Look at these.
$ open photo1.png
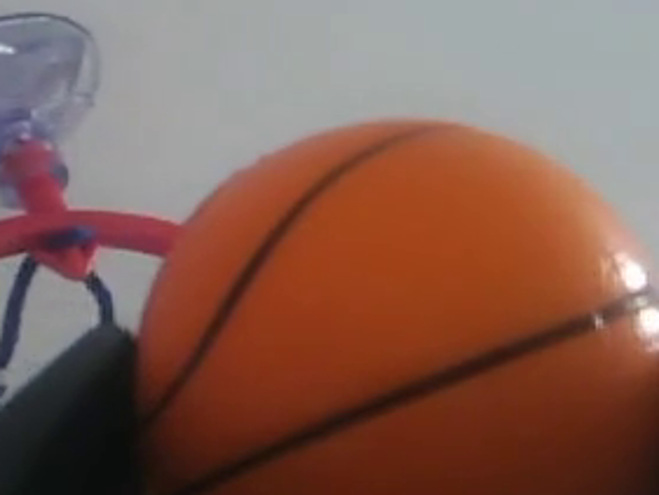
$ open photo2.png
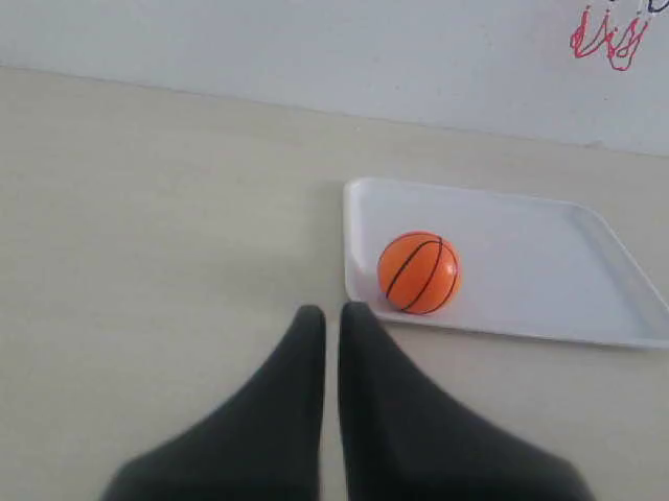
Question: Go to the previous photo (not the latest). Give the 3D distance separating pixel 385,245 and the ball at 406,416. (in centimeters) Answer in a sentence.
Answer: It's about 1.5 centimeters.

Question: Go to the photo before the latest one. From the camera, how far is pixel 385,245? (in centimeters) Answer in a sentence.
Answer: Pixel 385,245 sits about 10.5 centimeters away.

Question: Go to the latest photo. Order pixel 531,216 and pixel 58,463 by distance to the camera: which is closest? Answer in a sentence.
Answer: Pixel 58,463 is closer.

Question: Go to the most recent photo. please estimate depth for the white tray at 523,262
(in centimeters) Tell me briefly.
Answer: About 45.0 centimeters.

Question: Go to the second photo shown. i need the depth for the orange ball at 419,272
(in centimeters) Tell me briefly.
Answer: Somewhere near 34.3 centimeters.

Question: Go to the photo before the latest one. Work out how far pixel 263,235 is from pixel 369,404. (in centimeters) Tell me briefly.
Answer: Around 1.8 centimeters.

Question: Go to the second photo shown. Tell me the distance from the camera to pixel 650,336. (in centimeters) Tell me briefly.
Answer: Looks like 39.4 centimeters.

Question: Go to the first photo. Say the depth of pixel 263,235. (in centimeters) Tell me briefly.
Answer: Close to 10.7 centimeters.

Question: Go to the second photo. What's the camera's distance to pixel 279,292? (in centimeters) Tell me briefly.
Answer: Around 37.8 centimeters.

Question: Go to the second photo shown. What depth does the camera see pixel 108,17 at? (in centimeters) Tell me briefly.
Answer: Roughly 58.4 centimeters from the viewpoint.

